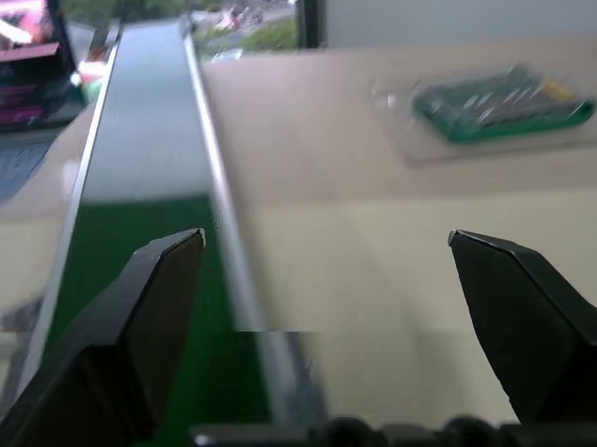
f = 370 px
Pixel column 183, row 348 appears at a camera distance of 3 inches.
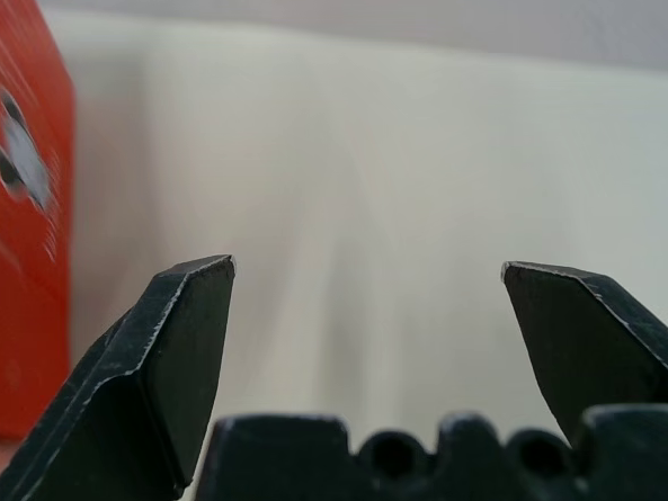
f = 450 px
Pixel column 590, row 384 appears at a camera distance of 3 inches.
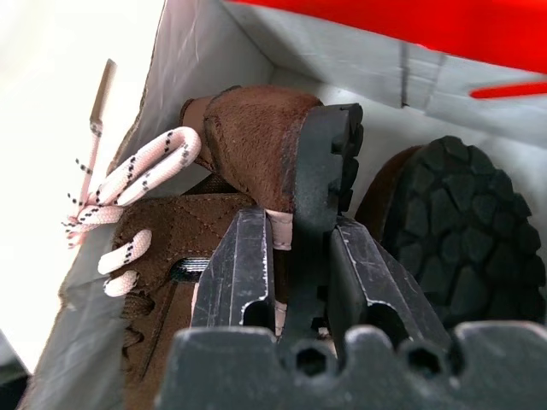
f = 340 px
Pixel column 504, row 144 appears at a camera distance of 5 inches.
